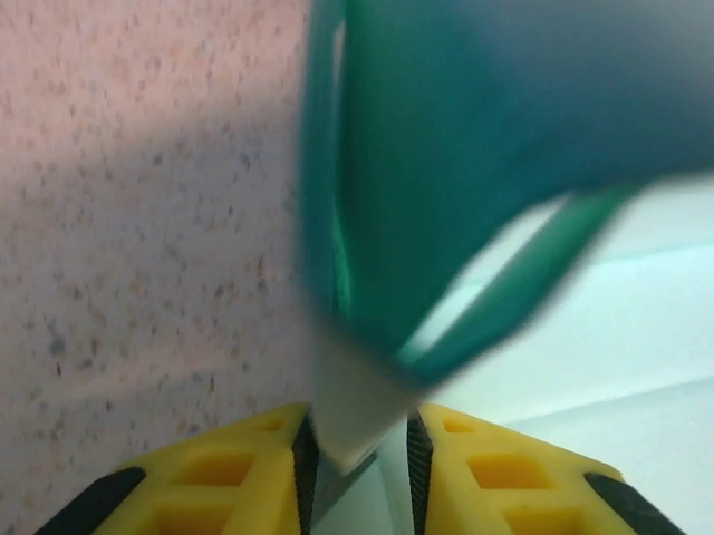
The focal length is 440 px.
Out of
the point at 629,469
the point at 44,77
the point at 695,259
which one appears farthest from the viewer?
the point at 44,77

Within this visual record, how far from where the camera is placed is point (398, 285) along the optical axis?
110mm

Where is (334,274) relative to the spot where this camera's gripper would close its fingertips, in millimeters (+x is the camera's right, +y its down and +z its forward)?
(-7, -32, 20)

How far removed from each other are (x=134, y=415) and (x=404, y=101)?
113mm

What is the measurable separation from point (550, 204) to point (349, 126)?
0.062 m

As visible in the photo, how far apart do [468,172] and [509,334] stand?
0.150 ft

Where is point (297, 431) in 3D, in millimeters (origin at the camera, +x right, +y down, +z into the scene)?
(-10, 28, 74)

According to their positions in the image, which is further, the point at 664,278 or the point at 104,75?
the point at 104,75

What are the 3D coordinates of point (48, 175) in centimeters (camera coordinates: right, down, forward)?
(-9.6, -2.8, 13.4)

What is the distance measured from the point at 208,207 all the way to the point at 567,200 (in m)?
0.105

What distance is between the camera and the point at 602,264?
0.375ft

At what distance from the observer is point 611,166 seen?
0.123 meters

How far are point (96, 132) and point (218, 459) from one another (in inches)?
4.82

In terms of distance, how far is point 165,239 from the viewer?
12.7 centimetres

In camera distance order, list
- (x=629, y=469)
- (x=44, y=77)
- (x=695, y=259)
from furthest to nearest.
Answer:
(x=44, y=77)
(x=695, y=259)
(x=629, y=469)

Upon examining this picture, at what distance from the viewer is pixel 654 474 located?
3.71 inches

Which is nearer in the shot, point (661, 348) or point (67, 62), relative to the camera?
point (661, 348)

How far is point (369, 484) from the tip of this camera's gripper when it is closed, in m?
0.016

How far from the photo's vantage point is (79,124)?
0.143m

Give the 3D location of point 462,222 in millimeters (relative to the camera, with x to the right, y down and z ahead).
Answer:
(28, -12, 116)

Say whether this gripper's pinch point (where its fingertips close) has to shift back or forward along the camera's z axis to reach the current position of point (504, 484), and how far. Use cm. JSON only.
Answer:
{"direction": "back", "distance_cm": 2.4}

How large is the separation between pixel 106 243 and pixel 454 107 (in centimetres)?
11.0

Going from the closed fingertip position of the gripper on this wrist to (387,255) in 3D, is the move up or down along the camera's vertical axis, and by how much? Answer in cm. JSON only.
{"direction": "up", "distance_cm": 3.7}

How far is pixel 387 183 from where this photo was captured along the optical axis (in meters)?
0.120

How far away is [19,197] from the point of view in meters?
0.130

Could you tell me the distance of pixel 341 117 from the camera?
13.1 cm

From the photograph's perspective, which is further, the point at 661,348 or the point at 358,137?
the point at 358,137
